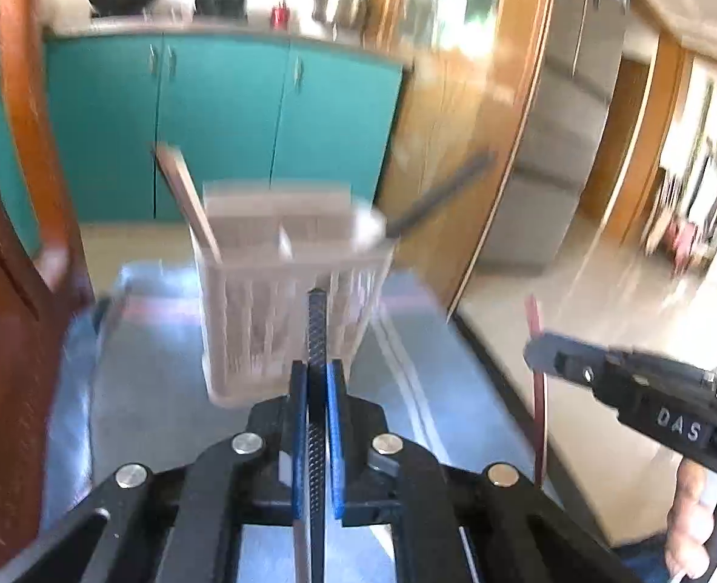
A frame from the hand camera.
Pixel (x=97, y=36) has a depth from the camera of 29 inches.
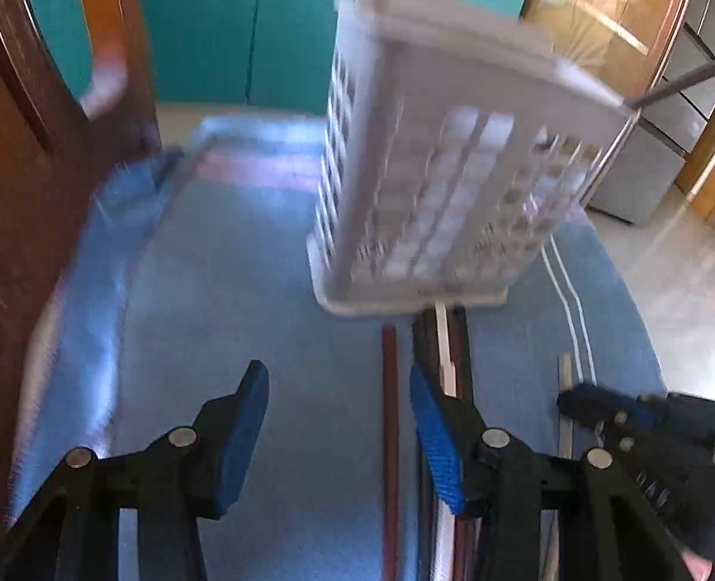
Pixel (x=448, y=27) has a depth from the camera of 6 inches.
